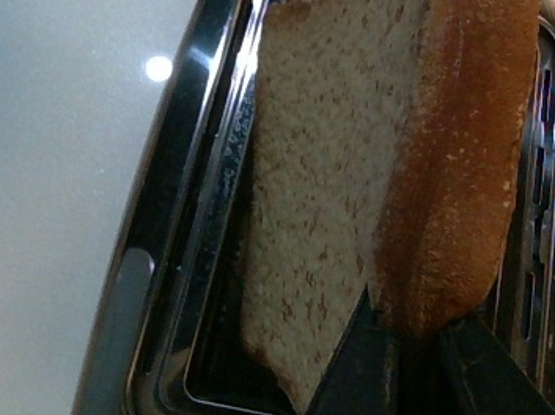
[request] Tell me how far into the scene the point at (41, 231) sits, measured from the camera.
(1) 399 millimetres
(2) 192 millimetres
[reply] (1)
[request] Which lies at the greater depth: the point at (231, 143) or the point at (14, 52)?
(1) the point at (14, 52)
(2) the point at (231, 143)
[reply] (1)
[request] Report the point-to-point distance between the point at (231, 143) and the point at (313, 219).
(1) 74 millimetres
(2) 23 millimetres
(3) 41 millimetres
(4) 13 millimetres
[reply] (1)
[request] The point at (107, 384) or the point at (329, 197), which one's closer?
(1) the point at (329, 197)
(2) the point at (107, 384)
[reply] (1)
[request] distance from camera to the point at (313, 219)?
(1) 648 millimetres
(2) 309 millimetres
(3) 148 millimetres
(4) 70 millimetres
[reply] (3)
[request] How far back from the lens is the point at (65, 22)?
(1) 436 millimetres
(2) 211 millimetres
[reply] (1)
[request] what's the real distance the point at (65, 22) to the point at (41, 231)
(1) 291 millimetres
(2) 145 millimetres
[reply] (2)
